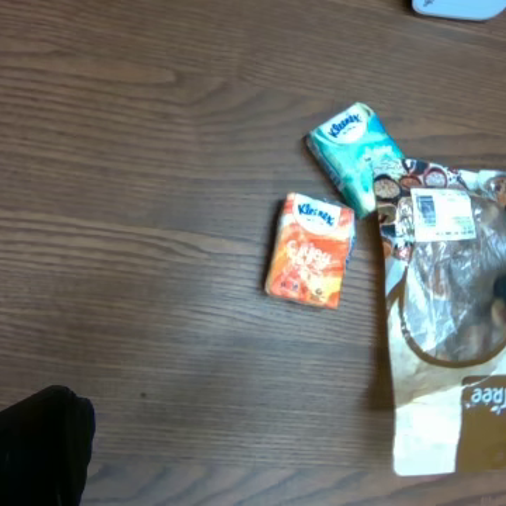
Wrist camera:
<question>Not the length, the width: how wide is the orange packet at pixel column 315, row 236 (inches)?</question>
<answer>About 2.1 in across.</answer>
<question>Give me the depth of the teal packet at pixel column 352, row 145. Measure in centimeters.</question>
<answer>The teal packet at pixel column 352, row 145 sits about 33.8 cm away.</answer>
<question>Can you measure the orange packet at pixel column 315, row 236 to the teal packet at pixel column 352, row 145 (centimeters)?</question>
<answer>I get 7.6 cm.</answer>
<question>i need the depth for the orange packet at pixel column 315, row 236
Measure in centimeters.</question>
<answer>I'd say 31.9 cm.</answer>
